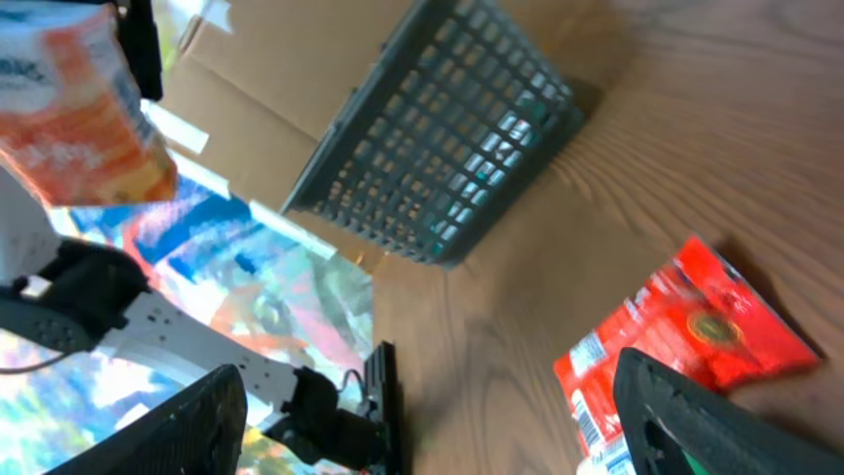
<question>What is the lateral distance, with direction, from the gripper tips to the red snack packet @ (695, 318), in m?</question>
<answer>Right by 0.184 meters.</answer>
<question>In this picture, how far from the camera is the red snack packet @ (695, 318), in m?</question>
<answer>About 0.283 meters.</answer>
